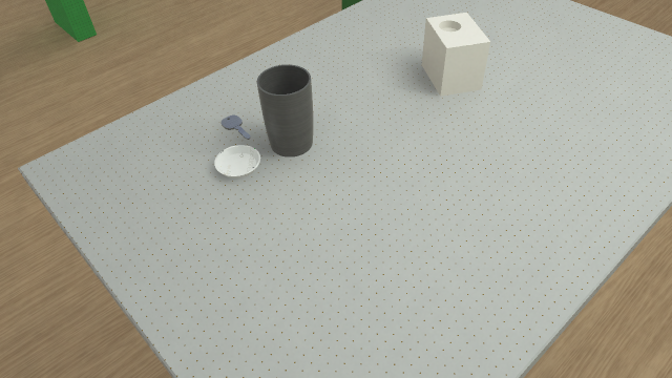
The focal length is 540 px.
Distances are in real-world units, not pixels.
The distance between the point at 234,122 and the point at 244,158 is 3.0 inches.
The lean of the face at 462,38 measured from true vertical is 90°.
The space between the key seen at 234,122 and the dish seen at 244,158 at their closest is 0.9 inches.
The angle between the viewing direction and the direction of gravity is 44°.
